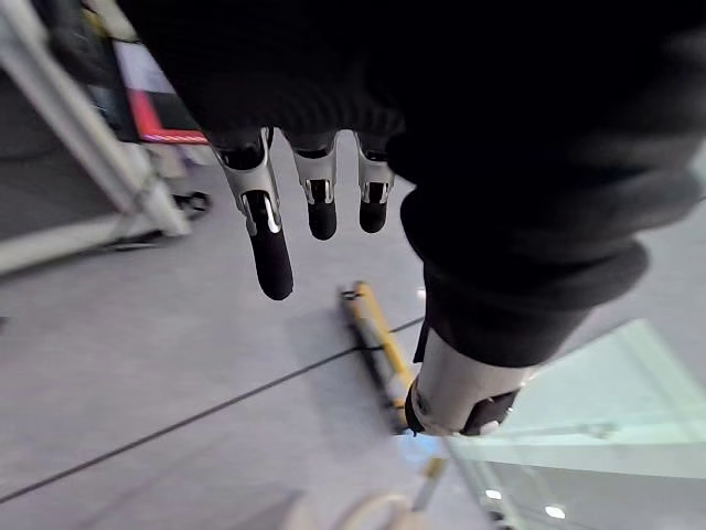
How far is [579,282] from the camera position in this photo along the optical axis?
104mm

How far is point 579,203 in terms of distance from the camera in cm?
8.2

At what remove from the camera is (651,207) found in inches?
3.42

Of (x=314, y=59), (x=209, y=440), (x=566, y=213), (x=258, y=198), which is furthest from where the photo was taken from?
(x=209, y=440)

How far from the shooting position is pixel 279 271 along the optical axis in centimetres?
15.5

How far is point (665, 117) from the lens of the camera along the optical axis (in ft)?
0.222

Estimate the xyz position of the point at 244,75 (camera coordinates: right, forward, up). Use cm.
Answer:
(-2.3, 6.5, 3.9)

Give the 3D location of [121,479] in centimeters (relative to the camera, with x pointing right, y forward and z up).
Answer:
(-41.7, 57.7, -35.4)

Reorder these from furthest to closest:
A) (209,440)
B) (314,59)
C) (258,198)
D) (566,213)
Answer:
(209,440) → (258,198) → (566,213) → (314,59)

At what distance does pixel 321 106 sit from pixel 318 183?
0.291 feet

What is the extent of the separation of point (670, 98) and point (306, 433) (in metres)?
0.680

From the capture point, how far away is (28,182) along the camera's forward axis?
815 mm

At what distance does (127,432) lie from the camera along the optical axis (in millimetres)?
611

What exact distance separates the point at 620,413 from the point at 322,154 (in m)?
0.846

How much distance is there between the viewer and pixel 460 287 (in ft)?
0.388

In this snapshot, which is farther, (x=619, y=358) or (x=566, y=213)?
(x=619, y=358)

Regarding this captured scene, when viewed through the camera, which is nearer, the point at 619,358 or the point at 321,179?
the point at 321,179

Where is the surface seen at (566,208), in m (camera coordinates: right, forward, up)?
(0.050, 0.082, 0.017)

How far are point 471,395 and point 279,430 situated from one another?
554 millimetres

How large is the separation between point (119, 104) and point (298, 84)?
707 millimetres

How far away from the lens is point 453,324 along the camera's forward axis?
0.474 feet

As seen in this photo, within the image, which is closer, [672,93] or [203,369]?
[672,93]

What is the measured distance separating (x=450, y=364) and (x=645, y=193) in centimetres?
10.8
